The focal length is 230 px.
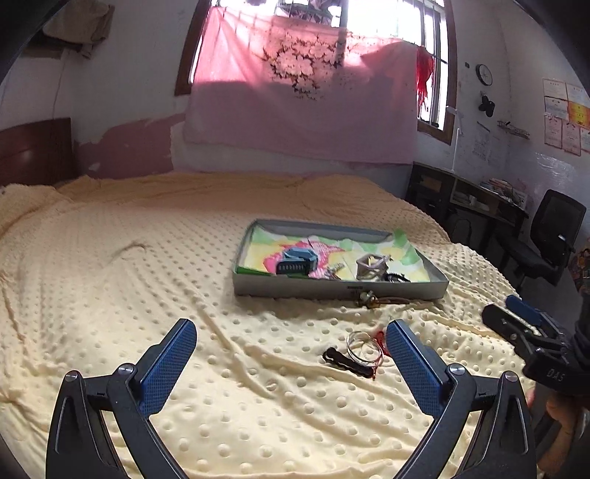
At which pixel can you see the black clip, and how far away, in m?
(345,361), 0.210 m

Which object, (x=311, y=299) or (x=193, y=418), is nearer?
(x=193, y=418)

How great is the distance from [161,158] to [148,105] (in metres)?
0.36

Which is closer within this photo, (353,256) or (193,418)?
(193,418)

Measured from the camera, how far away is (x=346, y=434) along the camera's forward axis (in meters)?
0.14

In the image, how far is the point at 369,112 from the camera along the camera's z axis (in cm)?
103.5

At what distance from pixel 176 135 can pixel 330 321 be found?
128.3 centimetres

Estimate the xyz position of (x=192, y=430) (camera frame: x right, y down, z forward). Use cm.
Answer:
(-7.4, 13.1, 12.1)

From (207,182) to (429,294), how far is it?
105.1cm

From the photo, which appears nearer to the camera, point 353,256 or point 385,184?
point 353,256

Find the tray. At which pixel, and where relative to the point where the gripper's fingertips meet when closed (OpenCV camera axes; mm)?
(332, 289), offset (54, 9, 167)

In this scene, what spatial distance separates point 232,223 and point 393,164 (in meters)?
1.11

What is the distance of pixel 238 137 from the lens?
1.07 meters

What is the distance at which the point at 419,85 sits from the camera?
3.254 ft

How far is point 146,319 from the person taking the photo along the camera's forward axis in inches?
9.05

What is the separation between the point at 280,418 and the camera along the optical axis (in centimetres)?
15.7

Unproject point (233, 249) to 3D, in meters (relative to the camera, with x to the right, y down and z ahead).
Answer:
(-0.109, -0.014, 0.418)

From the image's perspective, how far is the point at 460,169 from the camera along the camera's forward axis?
1.23 metres

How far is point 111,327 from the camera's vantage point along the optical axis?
189 mm
